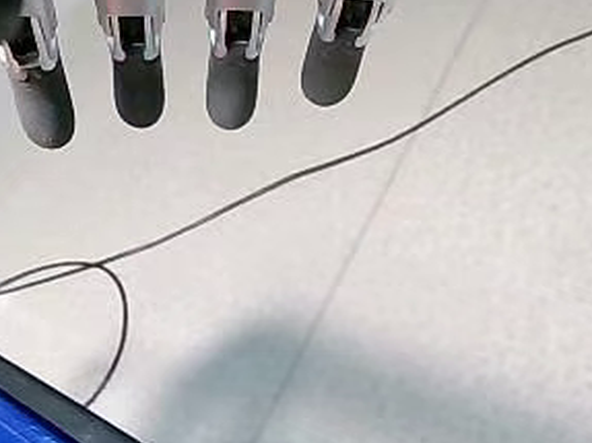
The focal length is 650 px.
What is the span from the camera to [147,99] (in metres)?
0.189

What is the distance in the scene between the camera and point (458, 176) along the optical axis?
702 mm

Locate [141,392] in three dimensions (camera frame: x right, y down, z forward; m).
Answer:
(-0.160, 0.178, 0.652)

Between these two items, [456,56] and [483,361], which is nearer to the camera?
[483,361]

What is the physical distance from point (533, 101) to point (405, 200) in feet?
0.537

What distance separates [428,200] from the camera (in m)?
0.695

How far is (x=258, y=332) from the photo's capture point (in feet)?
2.149

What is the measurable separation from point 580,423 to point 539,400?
3.2cm

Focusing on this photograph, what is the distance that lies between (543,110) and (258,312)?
0.351 m

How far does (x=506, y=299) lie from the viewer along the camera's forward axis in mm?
610

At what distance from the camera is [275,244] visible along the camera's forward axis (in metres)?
0.716

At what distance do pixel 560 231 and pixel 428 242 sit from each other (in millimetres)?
111

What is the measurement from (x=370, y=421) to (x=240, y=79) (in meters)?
0.445

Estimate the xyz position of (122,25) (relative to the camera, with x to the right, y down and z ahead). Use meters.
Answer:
(-0.042, -0.048, 0.160)

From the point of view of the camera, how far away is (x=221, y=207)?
77.1 cm

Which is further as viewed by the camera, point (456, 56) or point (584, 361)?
point (456, 56)

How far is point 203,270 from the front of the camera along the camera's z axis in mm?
723

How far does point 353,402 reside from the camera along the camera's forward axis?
1.919 feet

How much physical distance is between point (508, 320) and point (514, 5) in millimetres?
405

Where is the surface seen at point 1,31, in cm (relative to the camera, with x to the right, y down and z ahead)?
(-2.8, -1.8, 6.1)
